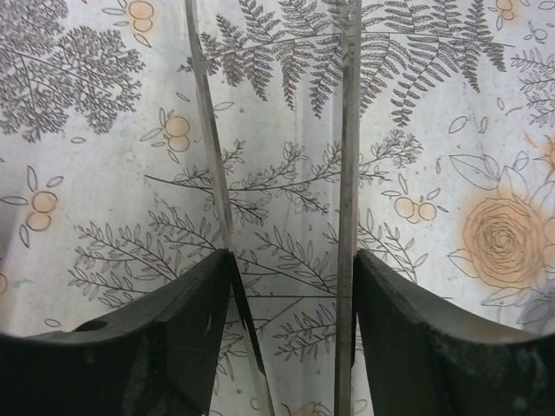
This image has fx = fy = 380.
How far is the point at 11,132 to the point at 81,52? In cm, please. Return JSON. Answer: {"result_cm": 4.5}
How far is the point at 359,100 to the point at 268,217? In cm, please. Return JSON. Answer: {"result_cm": 7.0}
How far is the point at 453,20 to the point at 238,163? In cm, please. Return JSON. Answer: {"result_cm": 13.2}
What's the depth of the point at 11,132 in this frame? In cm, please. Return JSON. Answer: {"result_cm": 15.9}
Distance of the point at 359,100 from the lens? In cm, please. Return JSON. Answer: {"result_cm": 17.2}
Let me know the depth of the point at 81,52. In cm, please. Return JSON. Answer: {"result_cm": 16.8}
